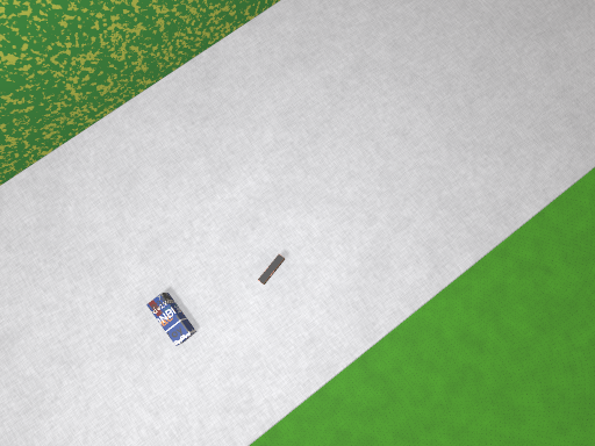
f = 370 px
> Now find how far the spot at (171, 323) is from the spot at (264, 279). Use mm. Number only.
159
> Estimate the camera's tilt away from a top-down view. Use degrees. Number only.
10
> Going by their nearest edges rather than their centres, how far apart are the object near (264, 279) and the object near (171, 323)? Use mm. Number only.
132
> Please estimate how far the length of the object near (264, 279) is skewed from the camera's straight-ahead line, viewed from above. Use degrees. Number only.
39
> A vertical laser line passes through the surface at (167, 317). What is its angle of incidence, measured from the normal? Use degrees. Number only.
0
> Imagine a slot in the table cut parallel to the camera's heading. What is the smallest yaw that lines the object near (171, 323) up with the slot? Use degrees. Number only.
39
